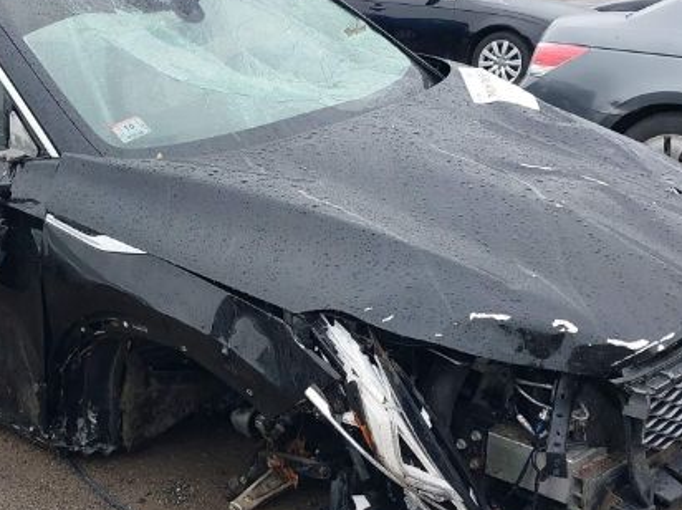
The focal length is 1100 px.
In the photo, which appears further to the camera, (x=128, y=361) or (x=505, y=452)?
(x=128, y=361)

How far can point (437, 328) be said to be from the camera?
2.72 m

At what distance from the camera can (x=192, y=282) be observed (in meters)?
2.91

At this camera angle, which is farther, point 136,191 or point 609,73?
point 609,73

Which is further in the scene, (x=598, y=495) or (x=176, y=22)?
(x=176, y=22)

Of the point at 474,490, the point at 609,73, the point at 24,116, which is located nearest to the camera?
the point at 474,490

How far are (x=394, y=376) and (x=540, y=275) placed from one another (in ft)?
1.52

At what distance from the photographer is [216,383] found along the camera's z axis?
3.29m

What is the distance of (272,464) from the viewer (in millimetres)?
3339

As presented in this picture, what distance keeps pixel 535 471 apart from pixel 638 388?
12.7 inches

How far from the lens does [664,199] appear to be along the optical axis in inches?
140

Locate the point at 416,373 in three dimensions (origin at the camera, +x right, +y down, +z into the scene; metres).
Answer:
(0.19, 0.30, 2.83)

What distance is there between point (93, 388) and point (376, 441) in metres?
1.07

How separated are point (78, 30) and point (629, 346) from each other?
1.98m

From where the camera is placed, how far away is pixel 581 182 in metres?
3.48

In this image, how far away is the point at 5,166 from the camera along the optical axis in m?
3.28

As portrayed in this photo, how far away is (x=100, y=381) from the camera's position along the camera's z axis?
3.36 m

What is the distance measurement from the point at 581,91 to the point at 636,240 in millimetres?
3645

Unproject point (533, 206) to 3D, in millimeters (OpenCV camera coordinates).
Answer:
(539, -138, 3202)

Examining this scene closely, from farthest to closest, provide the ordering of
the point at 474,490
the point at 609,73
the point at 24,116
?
1. the point at 609,73
2. the point at 24,116
3. the point at 474,490

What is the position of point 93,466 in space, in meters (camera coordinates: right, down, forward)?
(-0.84, 0.72, 3.68)

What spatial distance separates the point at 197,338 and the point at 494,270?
783mm

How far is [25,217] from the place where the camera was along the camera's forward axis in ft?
10.5
